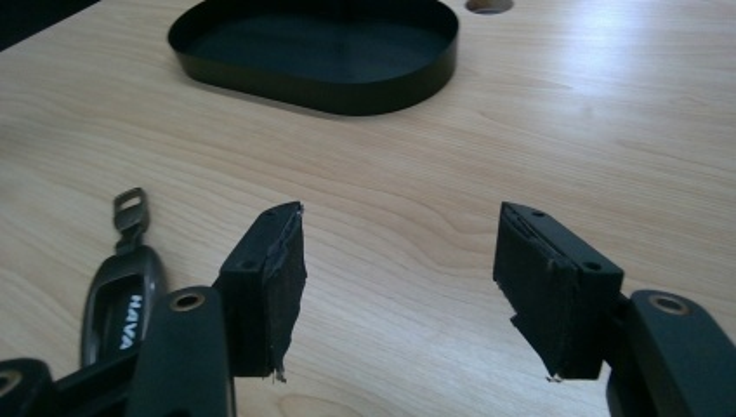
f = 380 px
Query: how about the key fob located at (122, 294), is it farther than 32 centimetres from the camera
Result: no
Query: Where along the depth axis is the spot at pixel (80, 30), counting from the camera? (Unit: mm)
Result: Roughly 489 millimetres.
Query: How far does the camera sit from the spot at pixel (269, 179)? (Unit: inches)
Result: The camera is 10.4 inches from the spot at pixel (269, 179).
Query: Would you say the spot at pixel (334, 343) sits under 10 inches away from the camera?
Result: yes
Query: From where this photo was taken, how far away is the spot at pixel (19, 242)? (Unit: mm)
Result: The camera is 255 millimetres from the spot at pixel (19, 242).
